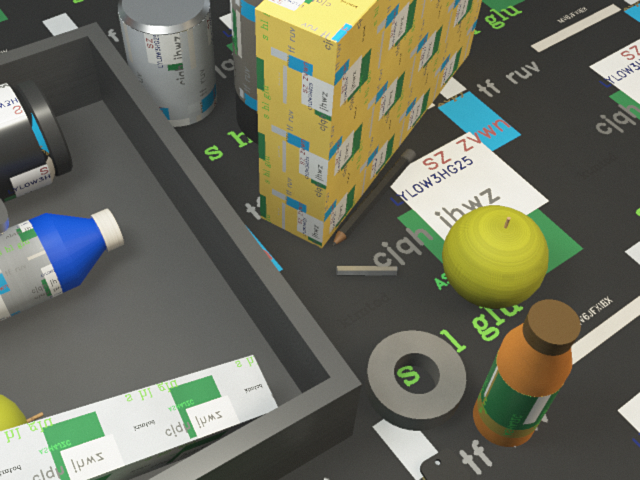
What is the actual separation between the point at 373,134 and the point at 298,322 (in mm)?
187

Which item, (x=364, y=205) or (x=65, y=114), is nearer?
(x=364, y=205)

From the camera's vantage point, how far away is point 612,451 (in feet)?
1.794

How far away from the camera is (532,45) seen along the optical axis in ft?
2.649

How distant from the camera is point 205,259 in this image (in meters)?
0.626

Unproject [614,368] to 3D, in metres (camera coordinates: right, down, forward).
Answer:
(0.215, 0.094, 0.586)

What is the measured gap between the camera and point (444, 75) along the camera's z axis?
74.4 cm

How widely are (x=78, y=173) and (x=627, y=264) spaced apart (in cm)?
45.7

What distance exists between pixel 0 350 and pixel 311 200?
0.813ft

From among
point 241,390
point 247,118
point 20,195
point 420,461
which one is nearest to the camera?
point 241,390

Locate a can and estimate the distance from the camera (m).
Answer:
(172, 55), 0.647 m

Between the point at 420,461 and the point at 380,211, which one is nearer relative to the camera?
the point at 420,461

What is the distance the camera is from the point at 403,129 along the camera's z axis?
700mm

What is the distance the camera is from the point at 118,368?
0.565 metres

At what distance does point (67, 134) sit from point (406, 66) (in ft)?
0.988

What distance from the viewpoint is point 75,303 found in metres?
0.596

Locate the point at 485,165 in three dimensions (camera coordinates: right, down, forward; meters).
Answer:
(0.145, -0.065, 0.704)

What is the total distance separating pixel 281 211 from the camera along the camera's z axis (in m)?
0.634
